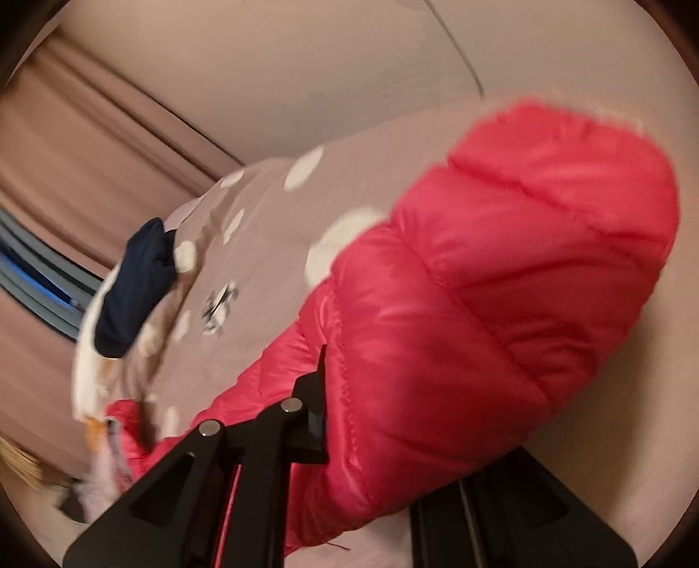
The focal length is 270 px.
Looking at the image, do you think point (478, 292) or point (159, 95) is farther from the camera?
point (159, 95)

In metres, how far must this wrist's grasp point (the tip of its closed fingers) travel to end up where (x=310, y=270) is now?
0.10

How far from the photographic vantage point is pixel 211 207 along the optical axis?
0.52 metres

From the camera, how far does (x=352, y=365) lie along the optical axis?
0.248 ft

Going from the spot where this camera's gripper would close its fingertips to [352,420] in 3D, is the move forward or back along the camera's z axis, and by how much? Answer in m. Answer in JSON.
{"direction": "back", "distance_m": 0.063}

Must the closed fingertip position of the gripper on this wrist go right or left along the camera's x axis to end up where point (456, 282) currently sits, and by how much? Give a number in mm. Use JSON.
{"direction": "right", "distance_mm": 27}

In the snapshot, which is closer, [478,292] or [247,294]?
[478,292]

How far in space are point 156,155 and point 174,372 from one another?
1.24 meters

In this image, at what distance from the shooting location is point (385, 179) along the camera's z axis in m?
0.21

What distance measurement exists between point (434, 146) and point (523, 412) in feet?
0.66

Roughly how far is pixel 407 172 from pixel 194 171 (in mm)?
1382

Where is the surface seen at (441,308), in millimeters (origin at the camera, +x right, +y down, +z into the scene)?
(23, 6, 65)

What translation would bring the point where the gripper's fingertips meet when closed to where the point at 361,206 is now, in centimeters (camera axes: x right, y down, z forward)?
(0.7, -10.0, 8.0)

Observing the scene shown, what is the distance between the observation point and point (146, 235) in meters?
0.48

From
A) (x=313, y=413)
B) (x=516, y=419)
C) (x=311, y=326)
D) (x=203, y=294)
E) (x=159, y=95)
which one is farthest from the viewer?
(x=159, y=95)

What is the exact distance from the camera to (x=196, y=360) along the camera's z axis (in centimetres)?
30.0

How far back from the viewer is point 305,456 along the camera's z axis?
0.06 metres

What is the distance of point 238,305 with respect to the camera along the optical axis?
0.28m

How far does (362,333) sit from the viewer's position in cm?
7.7

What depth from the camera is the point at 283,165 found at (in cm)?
46.1

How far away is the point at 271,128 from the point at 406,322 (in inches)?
45.05

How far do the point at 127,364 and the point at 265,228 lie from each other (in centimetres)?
47.3

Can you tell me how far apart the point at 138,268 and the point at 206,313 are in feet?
0.90

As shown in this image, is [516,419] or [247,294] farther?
[247,294]

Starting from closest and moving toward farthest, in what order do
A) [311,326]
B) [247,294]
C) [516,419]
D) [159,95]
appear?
[516,419]
[311,326]
[247,294]
[159,95]

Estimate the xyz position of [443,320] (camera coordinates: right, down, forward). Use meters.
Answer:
(0.023, 0.009, 0.063)

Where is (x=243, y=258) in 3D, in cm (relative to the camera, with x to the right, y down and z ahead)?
(-13.9, -3.5, 32.7)
